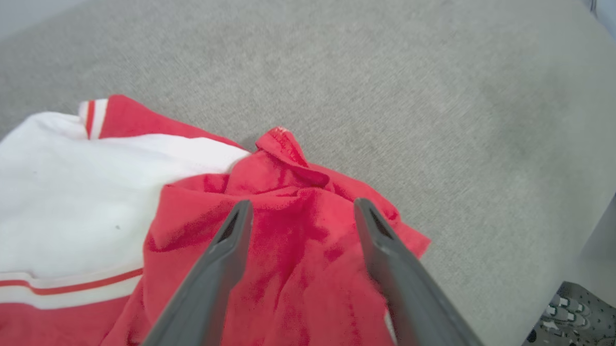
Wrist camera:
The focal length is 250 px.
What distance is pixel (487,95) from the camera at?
25 cm.
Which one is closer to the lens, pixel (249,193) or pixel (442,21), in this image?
Pixel (249,193).
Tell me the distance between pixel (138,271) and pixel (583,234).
40 cm.
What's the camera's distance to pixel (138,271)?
13 cm.
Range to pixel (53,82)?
18 cm.
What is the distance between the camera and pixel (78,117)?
15 cm.
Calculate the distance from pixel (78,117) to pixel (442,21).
32 cm.
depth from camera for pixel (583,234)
25 cm.
